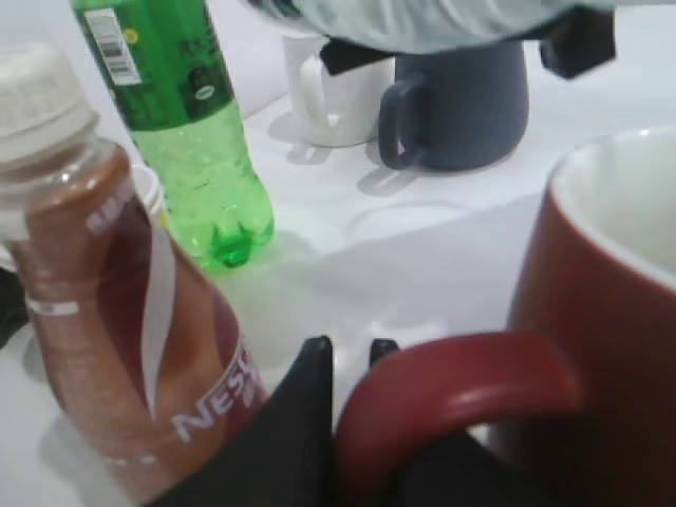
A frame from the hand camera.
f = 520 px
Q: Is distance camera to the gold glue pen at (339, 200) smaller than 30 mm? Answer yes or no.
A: I can't tell, because I don't see any gold glue pen.
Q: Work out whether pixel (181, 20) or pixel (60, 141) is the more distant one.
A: Ranking pixel (181, 20) and pixel (60, 141) by depth, the farther comes out as pixel (181, 20).
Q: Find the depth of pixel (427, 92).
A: Pixel (427, 92) has a depth from the camera of 324 mm.
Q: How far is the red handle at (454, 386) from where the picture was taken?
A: From the lens, the red handle at (454, 386) is about 66 mm away.
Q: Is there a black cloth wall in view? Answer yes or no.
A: no
